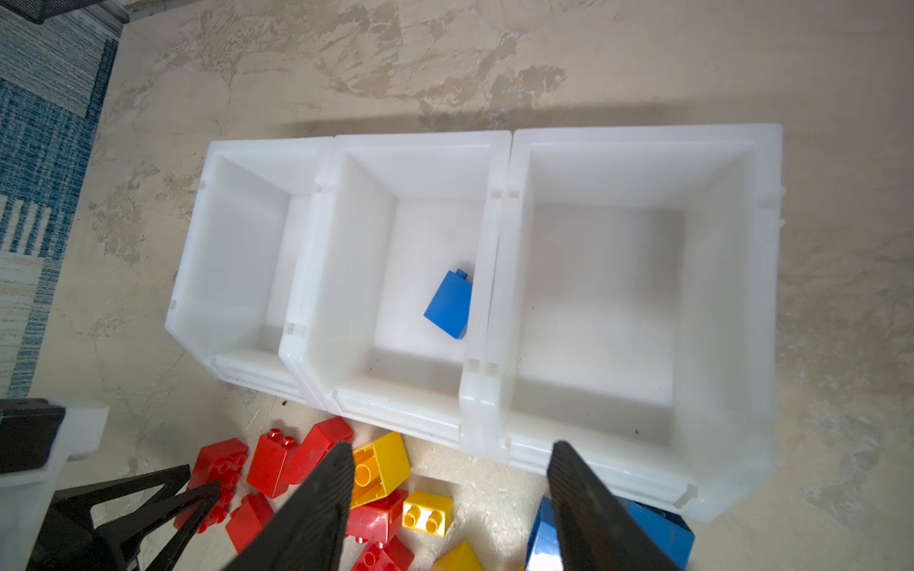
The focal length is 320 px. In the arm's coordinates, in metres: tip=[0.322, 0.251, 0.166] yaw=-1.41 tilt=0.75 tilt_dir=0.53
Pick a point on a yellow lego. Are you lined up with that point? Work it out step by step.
Yellow lego: pixel (382, 465)
Where the gripper would land if it went straight down: (496, 417)
Offset right in the image ≈ -0.085 m
Offset up in the image ≈ -0.038 m
Image right, in the arm's axes = (cos(yaw), sin(yaw)) = (cos(-1.41), sin(-1.41)) = (0.160, -0.987)
Image up, in the arm's axes = (-sin(yaw), cos(yaw)) = (0.987, 0.160)
Move = offset right × image right + offset up × image up = -0.085 × (0.160, -0.987) + (-0.038) × (0.987, 0.160) = (-0.051, 0.078) m
New position = tip + move = (0.322, 0.251) + (-0.051, 0.078) = (0.271, 0.329) m
Length of the move = √((-0.051)² + 0.078²) = 0.093 m
Lined up (within 0.02 m)? 0.093 ≥ 0.02, so no
